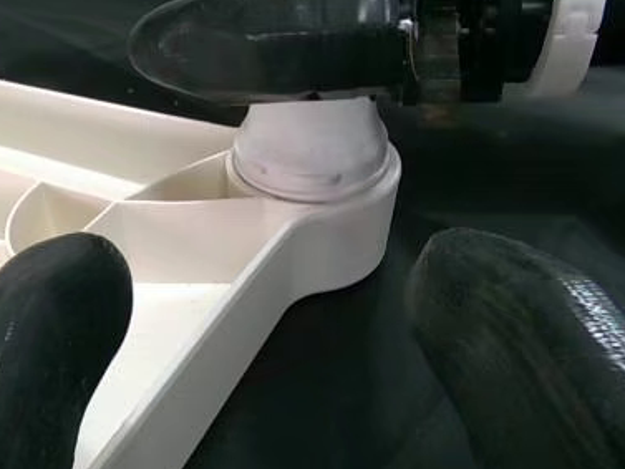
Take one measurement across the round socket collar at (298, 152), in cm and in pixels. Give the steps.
Actual size ≈ 4.9 cm
Edges: (232, 157), (389, 147)
Apparent size = √((389 - 232)² + (157 - 147)²) = 157 px
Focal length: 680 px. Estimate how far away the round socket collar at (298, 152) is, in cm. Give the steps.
Depth = focal length · actual size / apparent size = 680 · 4.9 / 157 = 21.2 cm
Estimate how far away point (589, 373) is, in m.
0.063
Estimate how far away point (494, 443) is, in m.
0.077
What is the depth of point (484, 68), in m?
0.161
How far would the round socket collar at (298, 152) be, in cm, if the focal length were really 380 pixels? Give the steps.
Depth = focal length · actual size / apparent size = 380 · 4.9 / 157 = 11.9 cm
